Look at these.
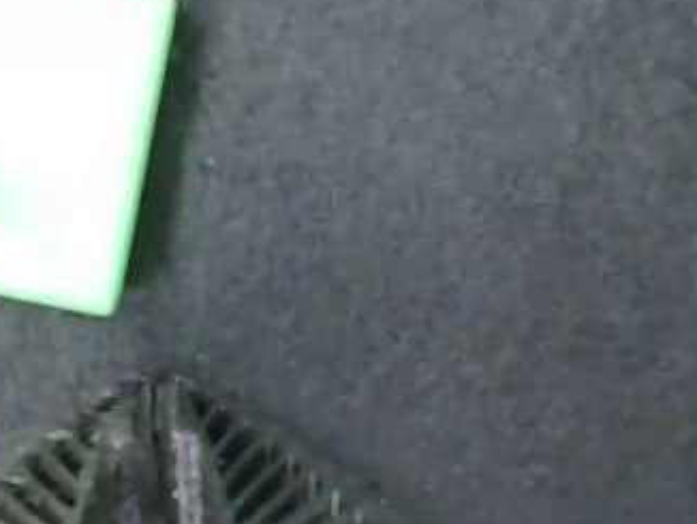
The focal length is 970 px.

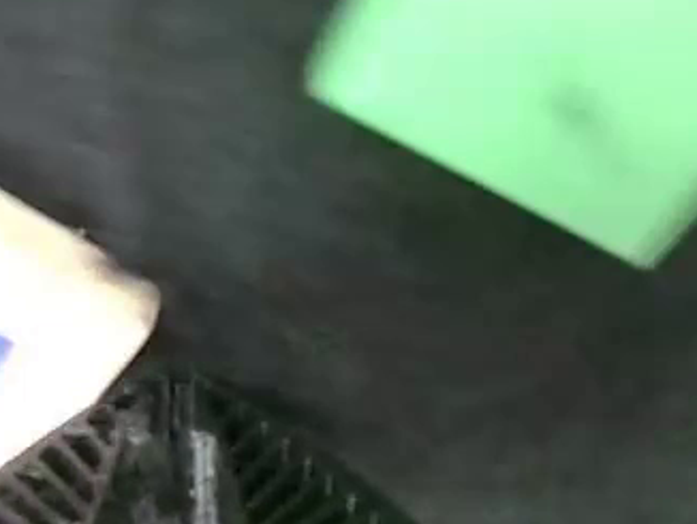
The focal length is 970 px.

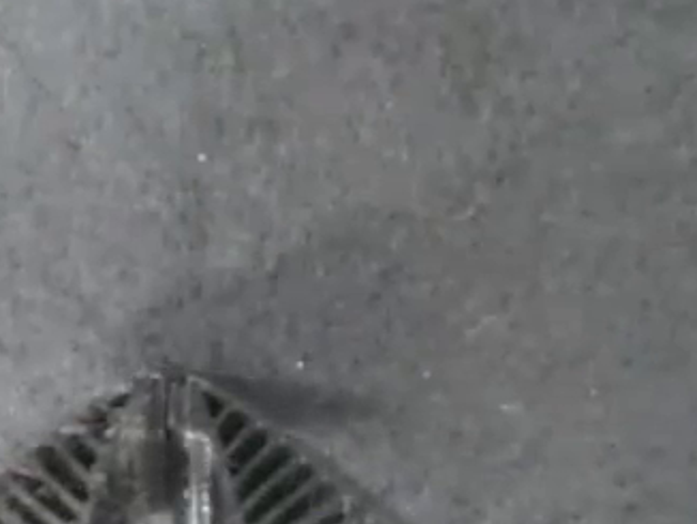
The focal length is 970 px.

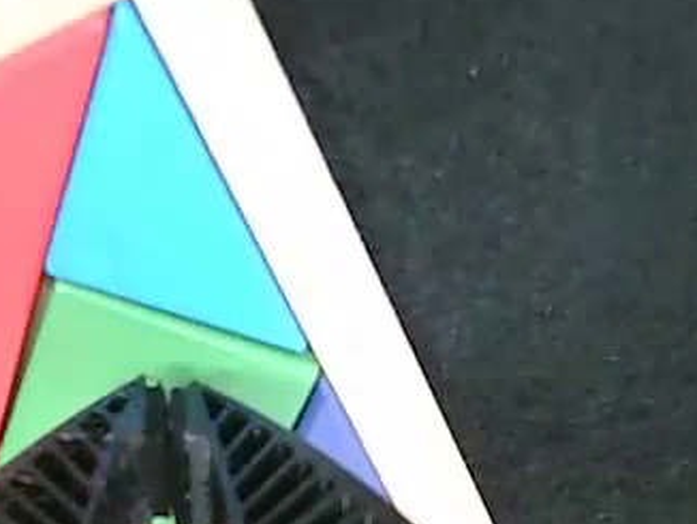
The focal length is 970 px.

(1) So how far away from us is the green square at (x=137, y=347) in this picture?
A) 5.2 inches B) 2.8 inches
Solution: A
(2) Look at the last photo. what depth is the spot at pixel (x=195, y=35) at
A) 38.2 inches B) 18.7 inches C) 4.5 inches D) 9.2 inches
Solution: C
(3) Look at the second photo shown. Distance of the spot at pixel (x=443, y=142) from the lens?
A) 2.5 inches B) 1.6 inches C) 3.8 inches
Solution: C
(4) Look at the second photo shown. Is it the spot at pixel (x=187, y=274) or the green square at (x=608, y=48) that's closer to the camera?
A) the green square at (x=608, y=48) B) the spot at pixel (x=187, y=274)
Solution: A
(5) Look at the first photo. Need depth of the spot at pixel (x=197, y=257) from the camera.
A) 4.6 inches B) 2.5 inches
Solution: A
